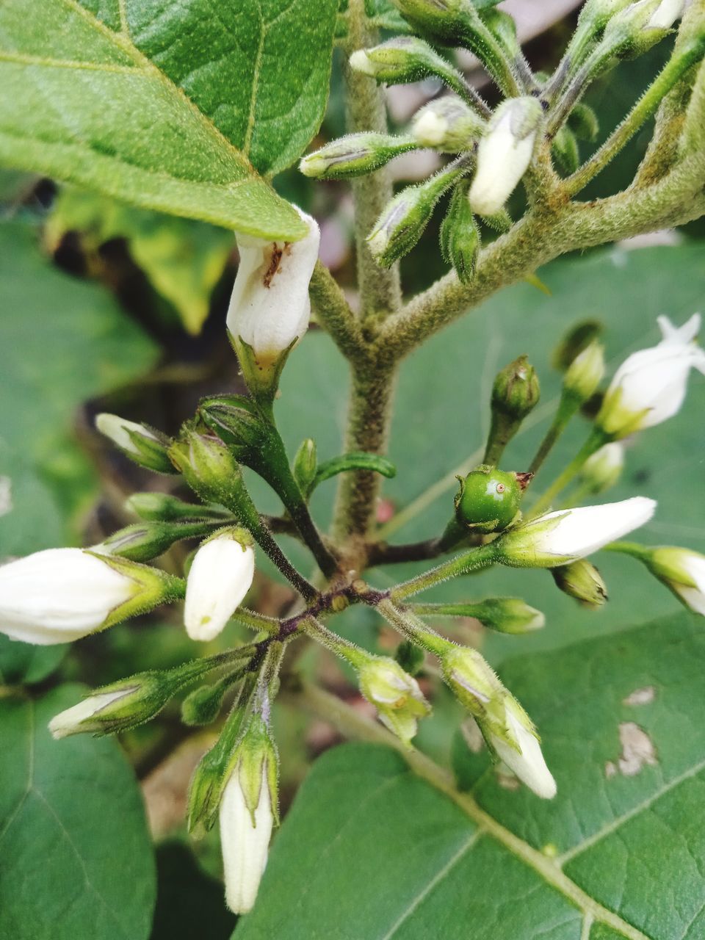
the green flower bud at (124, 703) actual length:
0.6 in
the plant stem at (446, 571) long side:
0.4 in
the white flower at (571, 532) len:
0.5 in
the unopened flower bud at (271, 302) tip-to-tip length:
0.6 in
